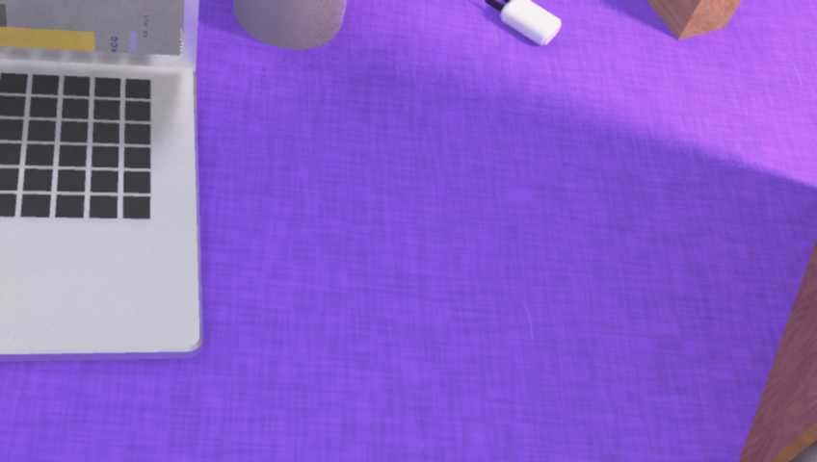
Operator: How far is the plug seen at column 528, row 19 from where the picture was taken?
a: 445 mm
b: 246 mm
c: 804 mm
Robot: c
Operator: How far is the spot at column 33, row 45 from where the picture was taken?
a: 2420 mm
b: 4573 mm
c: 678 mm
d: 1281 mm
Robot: c
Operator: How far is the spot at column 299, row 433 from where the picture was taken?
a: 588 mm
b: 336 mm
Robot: a
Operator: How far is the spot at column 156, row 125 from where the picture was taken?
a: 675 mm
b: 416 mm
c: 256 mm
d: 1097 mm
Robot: a
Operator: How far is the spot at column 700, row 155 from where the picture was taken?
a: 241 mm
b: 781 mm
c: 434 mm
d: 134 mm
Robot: b
